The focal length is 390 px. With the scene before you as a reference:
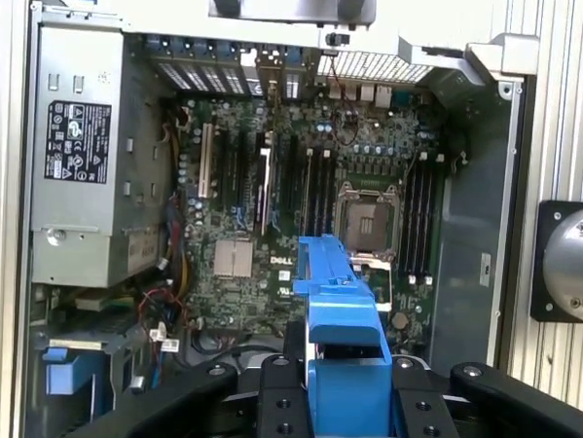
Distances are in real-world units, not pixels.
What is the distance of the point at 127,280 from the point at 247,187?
0.558 ft

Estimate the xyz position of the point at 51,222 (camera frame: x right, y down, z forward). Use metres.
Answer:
(-0.198, 0.003, 0.318)

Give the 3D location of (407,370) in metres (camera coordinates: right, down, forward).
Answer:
(0.034, 0.044, 0.111)

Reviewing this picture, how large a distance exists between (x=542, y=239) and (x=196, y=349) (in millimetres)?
465

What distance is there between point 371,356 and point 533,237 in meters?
0.489

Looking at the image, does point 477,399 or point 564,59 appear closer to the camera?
point 477,399

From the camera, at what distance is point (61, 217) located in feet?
1.045

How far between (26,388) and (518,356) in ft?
1.847

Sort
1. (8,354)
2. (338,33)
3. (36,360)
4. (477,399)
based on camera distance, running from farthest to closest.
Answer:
(8,354) > (36,360) > (338,33) > (477,399)

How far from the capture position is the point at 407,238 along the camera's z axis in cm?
47.0

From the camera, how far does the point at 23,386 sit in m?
0.325

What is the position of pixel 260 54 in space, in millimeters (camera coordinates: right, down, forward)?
(-28, -148, 348)

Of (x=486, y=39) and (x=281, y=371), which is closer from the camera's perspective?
(x=281, y=371)

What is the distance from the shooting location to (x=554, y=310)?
1.626 ft

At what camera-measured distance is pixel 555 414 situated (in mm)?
90

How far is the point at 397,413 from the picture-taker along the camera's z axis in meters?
0.097

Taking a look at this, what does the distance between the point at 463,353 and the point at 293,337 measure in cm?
32.0

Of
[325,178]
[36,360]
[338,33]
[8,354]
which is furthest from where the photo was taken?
[8,354]

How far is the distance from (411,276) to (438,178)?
12.4cm

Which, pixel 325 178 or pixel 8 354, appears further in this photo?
pixel 8 354

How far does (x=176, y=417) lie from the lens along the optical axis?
0.310 feet

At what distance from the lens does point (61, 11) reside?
0.309 metres

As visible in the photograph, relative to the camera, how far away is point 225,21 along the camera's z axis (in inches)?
12.12
